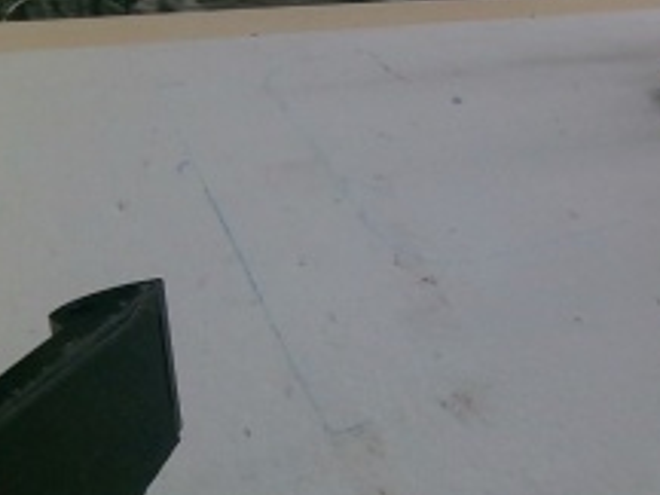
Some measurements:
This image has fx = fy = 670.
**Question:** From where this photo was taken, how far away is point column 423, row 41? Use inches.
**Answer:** Roughly 16.0in

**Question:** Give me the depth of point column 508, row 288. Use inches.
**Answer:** Roughly 9.7in

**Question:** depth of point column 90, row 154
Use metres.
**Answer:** Roughly 0.293m

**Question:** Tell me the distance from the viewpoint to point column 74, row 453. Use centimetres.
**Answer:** Roughly 6.9cm

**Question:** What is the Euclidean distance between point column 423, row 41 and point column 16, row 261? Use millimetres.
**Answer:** Roughly 266mm

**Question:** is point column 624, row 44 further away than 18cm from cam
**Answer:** Yes

